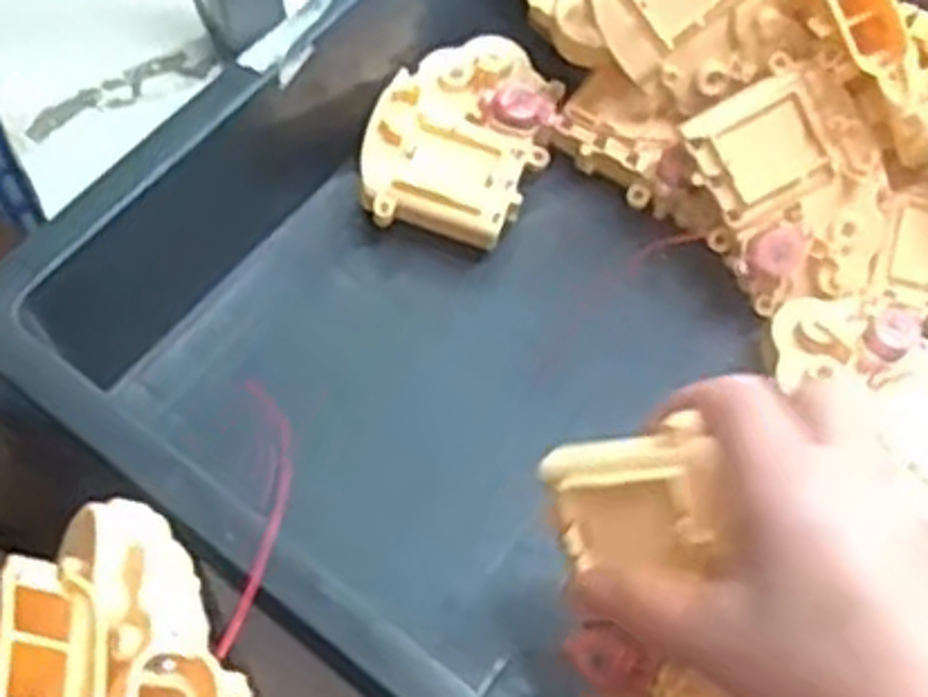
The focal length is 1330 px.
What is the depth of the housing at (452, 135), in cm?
58.2
